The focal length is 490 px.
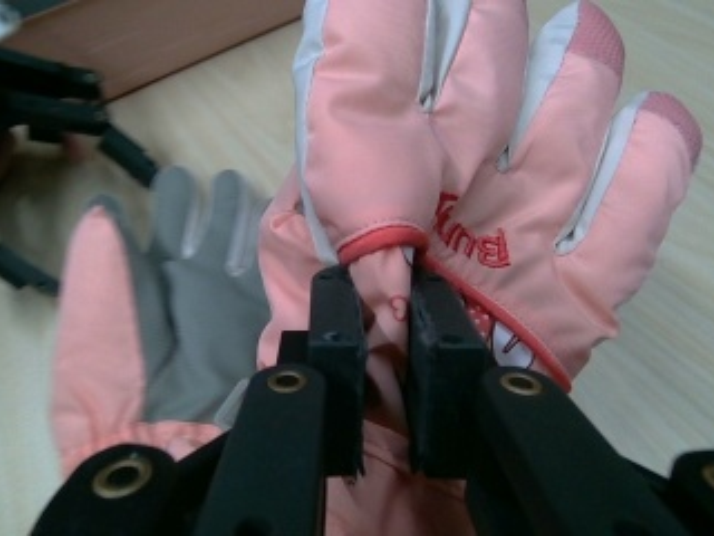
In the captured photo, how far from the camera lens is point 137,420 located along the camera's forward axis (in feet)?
0.61

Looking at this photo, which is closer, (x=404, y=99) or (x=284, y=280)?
(x=404, y=99)

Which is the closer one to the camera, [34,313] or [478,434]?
[478,434]

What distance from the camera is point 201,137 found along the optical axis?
0.32 m

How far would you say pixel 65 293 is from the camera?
196 mm

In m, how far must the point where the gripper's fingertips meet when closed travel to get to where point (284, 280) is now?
0.02

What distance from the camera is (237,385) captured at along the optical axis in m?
0.20

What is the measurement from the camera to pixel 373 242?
91mm

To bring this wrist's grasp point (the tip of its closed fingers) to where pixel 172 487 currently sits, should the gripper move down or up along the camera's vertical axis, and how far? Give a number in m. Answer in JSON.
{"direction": "down", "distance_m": 0.018}

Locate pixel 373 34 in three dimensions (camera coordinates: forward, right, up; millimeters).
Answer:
(95, 3, 46)

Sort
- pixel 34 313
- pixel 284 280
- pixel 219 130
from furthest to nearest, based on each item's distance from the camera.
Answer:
pixel 219 130, pixel 34 313, pixel 284 280

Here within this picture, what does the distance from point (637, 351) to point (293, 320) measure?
0.583 ft

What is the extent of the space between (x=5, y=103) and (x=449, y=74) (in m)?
0.24

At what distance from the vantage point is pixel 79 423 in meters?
0.18

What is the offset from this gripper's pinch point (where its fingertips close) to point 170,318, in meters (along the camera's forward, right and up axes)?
(0.098, -0.085, -0.016)

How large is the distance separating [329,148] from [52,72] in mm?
237

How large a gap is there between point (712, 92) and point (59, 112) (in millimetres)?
375

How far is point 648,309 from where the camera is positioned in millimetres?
233

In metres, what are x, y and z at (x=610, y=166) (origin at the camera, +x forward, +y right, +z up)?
(0.111, 0.056, 0.023)

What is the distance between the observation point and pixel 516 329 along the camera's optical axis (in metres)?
0.10

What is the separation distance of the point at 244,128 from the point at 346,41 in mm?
238

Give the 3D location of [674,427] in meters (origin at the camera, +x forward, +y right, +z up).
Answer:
(0.206, 0.130, -0.065)

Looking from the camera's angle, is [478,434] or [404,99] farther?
[404,99]

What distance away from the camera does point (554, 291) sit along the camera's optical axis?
4.15 inches

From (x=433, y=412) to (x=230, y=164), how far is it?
258 millimetres

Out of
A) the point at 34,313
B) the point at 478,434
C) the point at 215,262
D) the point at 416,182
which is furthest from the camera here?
the point at 34,313

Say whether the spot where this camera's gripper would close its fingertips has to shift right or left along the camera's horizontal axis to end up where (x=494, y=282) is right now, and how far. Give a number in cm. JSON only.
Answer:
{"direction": "right", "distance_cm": 2.8}
